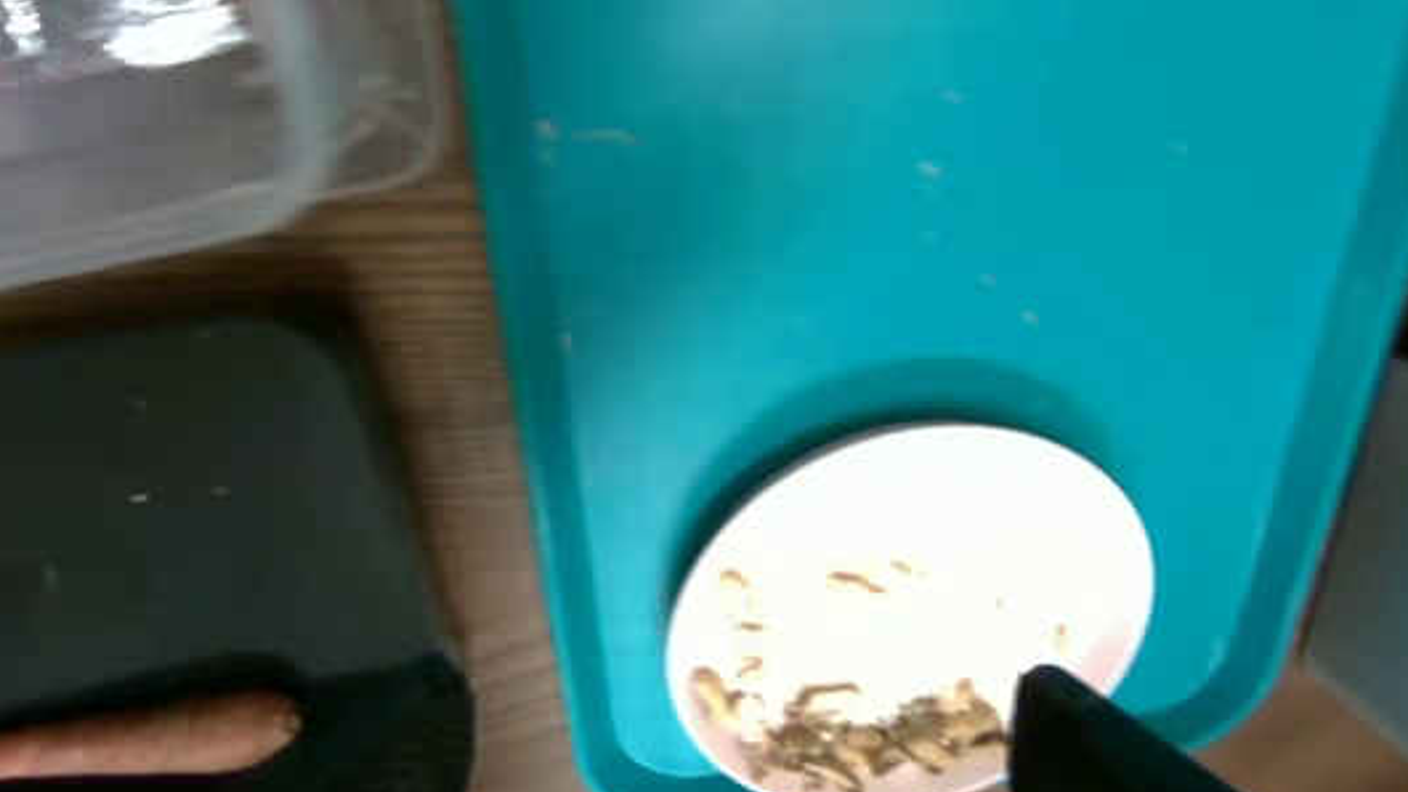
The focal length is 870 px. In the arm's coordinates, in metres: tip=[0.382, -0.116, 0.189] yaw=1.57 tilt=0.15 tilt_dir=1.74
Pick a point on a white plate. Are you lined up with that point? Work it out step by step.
White plate: at (915, 575)
Where the gripper would land: (651, 245)
Gap right in the image ≈ 0.095 m
Gap up in the image ≈ -0.130 m
Image right, in the arm's axes = (cos(yaw), sin(yaw)) = (cos(1.57), sin(1.57)) = (0.001, 1.000)
Image up, in the arm's axes = (-sin(yaw), cos(yaw)) = (-1.000, 0.001)
Move = gap right × image right + gap up × image up = 0.095 × (0.001, 1.000) + (-0.130) × (-1.000, 0.001) = (0.130, 0.095) m
Target = tip + move = (0.382, -0.116) + (0.130, 0.095) = (0.512, -0.021) m
Distance to move = √(0.130² + 0.095²) = 0.161 m
Lined up (within 0.02 m)? 0.161 ≥ 0.02, so no
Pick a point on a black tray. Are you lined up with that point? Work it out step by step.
Black tray: at (158, 498)
Where the gripper would land: (651, 245)
Gap right in the image ≈ -0.166 m
Gap up in the image ≈ -0.080 m
Image right, in the arm's axes = (cos(yaw), sin(yaw)) = (cos(1.57), sin(1.57)) = (0.001, 1.000)
Image up, in the arm's axes = (-sin(yaw), cos(yaw)) = (-1.000, 0.001)
Move = gap right × image right + gap up × image up = -0.166 × (0.001, 1.000) + (-0.080) × (-1.000, 0.001) = (0.080, -0.166) m
Target = tip + move = (0.382, -0.116) + (0.080, -0.166) = (0.462, -0.282) m
Distance to move = √(0.080² + (-0.166)²) = 0.184 m
Lined up (within 0.02 m)? 0.184 ≥ 0.02, so no
